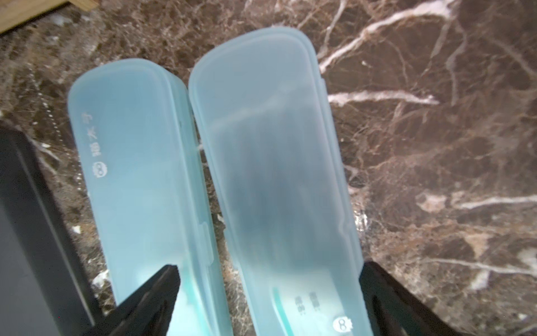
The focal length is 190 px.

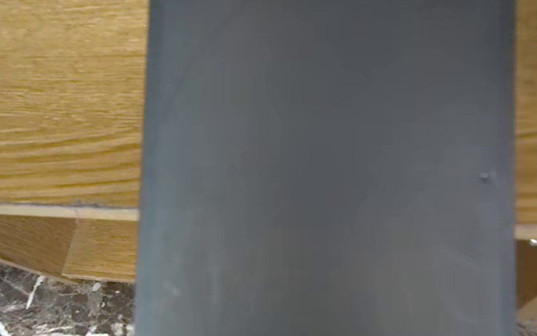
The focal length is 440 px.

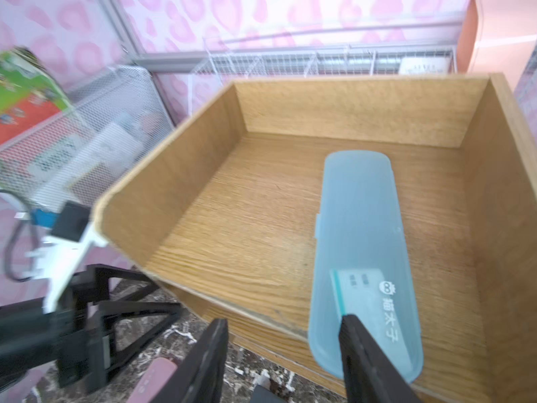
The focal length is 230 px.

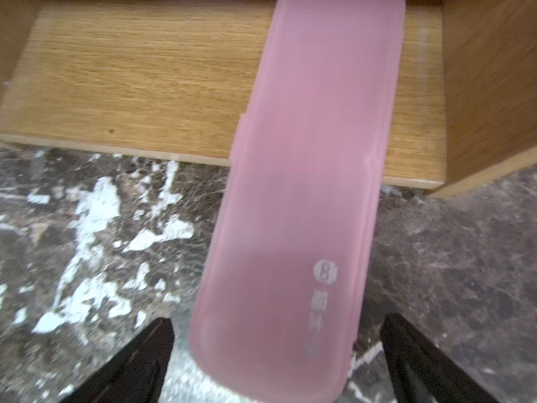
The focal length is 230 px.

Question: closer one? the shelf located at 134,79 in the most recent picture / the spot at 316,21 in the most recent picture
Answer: spot at 316,21 in the most recent picture

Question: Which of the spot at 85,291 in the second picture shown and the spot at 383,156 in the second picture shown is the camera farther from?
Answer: spot at 85,291 in the second picture shown

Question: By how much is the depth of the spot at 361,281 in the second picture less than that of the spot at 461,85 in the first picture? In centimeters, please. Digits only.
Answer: 3.0

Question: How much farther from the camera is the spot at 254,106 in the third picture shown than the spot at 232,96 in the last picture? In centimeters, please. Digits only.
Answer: 20.0

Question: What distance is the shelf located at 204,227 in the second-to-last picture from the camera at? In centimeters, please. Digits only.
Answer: 26.9

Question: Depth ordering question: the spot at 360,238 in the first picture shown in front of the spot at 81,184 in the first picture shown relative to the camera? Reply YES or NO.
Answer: YES.

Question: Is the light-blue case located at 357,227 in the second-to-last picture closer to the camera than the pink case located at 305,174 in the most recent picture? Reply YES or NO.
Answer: NO.

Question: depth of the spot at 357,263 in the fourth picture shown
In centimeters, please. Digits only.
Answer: 10.1

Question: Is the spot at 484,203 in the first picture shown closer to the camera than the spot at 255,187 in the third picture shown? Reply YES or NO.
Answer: YES.

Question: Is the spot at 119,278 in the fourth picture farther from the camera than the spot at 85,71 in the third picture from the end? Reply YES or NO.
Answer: NO.

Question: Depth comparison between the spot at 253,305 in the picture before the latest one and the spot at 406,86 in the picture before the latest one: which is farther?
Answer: spot at 406,86 in the picture before the latest one

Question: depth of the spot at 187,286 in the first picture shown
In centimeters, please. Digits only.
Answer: 12.4

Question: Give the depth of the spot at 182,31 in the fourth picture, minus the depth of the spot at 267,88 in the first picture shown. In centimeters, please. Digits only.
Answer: 4.4

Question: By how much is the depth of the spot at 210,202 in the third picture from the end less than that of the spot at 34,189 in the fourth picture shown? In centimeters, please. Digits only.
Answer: 9.3

